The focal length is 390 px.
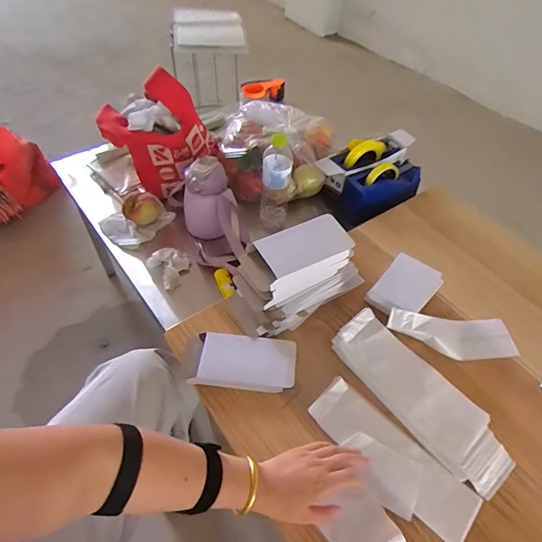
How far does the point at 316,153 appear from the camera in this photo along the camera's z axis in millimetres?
1017

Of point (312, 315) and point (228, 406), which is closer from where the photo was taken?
point (228, 406)

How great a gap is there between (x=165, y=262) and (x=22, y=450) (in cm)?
61.0

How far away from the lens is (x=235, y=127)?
1035 mm

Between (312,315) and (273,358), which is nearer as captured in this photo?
(273,358)

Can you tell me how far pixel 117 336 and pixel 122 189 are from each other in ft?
1.74

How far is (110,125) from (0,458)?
0.90m

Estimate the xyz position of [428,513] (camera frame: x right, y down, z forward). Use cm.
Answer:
(21.4, 33.0, 52.9)

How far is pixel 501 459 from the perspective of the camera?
1.876 feet

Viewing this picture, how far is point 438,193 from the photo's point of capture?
931 millimetres

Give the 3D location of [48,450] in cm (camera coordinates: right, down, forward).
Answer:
(-17.7, 14.3, 30.9)

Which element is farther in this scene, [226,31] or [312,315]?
[226,31]

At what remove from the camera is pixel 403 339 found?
2.291ft

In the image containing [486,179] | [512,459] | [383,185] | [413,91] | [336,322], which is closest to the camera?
[512,459]

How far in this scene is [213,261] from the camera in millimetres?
888

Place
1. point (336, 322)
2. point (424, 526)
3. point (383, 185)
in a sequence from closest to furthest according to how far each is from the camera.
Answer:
1. point (424, 526)
2. point (336, 322)
3. point (383, 185)

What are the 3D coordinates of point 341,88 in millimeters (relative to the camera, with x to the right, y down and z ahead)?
(376, -976, 2076)

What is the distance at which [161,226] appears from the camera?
1.01m

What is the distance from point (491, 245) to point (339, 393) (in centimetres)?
58.7

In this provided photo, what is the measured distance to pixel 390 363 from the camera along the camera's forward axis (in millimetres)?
651

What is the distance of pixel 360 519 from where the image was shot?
1.707ft

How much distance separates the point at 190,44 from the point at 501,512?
93.19 inches

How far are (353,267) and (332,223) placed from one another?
13.0 centimetres
